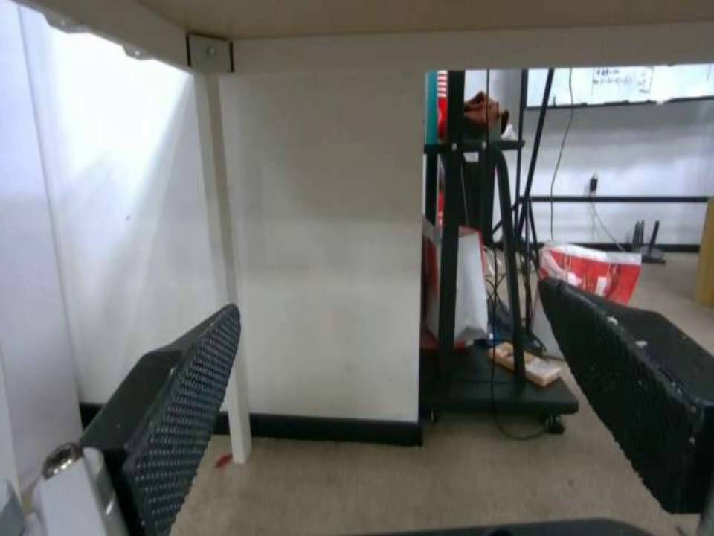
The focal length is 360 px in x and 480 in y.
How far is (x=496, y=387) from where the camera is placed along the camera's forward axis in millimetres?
982

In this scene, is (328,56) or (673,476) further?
(328,56)

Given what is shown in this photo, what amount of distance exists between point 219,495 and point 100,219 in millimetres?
568

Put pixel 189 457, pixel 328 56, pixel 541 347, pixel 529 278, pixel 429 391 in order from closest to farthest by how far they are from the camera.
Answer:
pixel 189 457 → pixel 328 56 → pixel 429 391 → pixel 541 347 → pixel 529 278

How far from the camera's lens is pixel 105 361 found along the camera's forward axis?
94.9cm

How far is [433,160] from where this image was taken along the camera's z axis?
1.14 metres

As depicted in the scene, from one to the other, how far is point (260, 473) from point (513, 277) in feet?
2.36

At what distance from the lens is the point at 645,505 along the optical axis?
74.7 cm

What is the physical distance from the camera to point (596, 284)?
1193 millimetres

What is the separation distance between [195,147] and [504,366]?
934 millimetres

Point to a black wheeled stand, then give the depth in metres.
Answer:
[483,387], 0.983 metres

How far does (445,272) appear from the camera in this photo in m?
0.95

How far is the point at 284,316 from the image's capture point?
0.88m

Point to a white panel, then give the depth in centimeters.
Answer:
[320, 237], 83.4 centimeters

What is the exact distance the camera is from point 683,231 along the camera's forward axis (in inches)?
104.96

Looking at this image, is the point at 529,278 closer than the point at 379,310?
No

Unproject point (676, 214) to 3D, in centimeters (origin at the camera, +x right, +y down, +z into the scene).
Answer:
(232.1, -32.6, 264.7)

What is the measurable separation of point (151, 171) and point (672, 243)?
337.0cm

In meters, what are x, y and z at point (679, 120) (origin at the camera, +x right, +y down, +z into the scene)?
(2.228, -0.801, 2.515)
